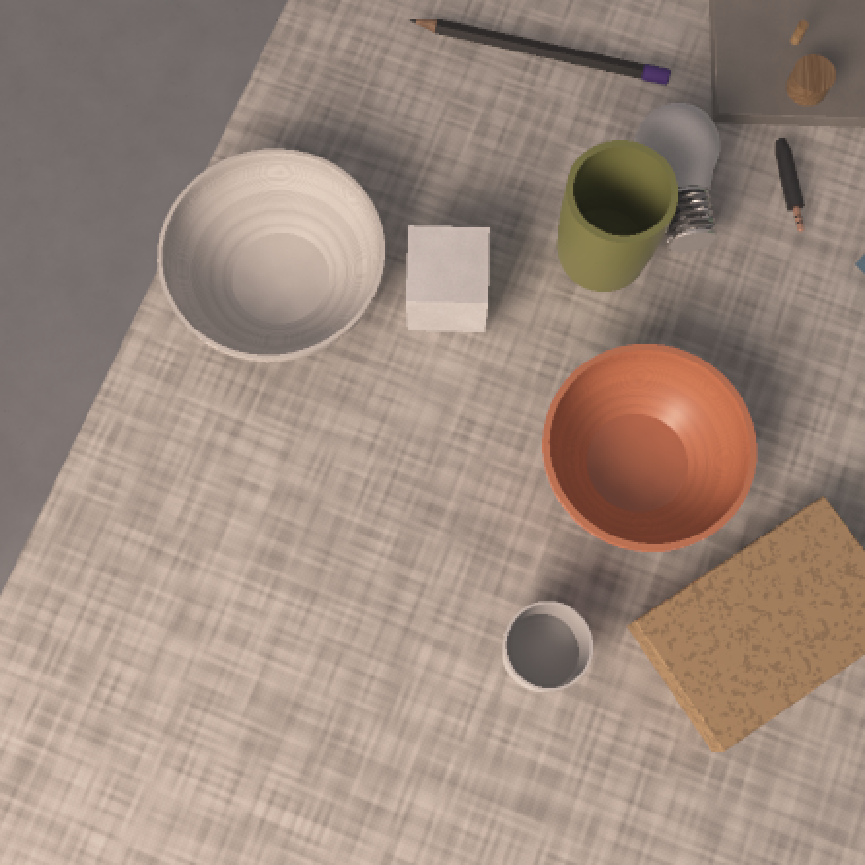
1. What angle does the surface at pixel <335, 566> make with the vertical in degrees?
90
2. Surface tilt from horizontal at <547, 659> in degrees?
0
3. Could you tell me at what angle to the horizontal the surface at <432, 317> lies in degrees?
90
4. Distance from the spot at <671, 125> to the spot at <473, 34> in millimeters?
131
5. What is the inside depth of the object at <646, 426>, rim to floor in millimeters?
35
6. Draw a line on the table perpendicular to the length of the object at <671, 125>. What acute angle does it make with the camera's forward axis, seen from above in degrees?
84
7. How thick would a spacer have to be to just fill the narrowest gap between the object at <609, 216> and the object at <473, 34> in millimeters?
78
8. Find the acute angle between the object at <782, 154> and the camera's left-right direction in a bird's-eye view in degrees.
82
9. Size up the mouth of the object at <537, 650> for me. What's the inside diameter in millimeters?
39
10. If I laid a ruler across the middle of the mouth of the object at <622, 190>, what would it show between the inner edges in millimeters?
47
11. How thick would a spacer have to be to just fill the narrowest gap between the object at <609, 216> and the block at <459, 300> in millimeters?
36
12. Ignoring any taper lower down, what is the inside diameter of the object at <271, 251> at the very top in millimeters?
110
